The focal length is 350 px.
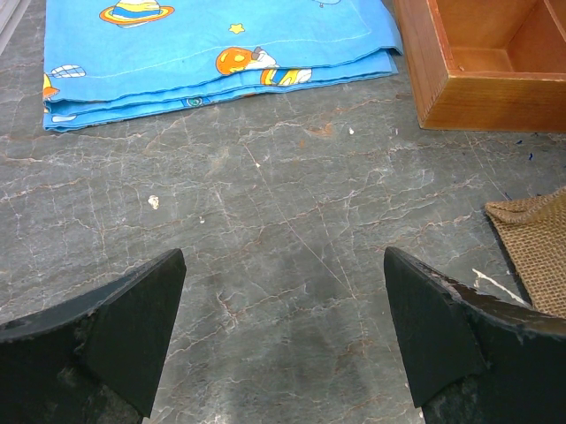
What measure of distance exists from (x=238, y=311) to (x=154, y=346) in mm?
76

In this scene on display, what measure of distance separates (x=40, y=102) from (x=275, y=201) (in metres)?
0.193

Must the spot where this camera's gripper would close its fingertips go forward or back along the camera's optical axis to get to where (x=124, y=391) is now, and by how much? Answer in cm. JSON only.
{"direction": "back", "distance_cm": 5.6}

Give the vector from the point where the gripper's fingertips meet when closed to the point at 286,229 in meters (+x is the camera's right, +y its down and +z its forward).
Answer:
(0.001, -0.008, 0.062)

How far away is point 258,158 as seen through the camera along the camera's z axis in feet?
0.769

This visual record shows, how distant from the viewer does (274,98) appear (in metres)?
0.260

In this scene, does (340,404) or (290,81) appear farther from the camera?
(290,81)

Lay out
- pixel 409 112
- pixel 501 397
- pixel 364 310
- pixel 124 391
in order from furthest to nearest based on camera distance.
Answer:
pixel 409 112, pixel 364 310, pixel 124 391, pixel 501 397

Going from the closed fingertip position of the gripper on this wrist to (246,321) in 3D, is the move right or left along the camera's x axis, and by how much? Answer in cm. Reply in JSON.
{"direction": "left", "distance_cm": 2.0}

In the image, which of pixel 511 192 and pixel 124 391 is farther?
pixel 511 192

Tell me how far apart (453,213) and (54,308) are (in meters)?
0.213

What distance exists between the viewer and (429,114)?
237mm

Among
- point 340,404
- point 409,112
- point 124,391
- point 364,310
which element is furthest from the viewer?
point 409,112

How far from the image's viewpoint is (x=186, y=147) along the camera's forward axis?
0.778 ft

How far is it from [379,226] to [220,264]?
3.90 inches

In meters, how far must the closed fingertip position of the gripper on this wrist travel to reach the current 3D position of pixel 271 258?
0.055

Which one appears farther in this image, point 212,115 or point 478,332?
point 212,115

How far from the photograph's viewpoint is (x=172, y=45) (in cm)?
26.9

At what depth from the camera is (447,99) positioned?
0.735 ft

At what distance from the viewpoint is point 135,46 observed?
0.879 ft

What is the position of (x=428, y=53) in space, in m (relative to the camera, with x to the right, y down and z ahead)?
(0.098, -0.110, 0.239)

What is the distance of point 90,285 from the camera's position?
0.632 ft

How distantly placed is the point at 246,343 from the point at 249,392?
24 millimetres

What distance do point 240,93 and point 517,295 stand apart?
22.3cm

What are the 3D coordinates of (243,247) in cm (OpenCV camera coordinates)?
(-2.7, 2.2, 20.5)

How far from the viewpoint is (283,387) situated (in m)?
0.172

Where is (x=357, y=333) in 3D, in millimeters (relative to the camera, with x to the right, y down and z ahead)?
(37, 66, 185)
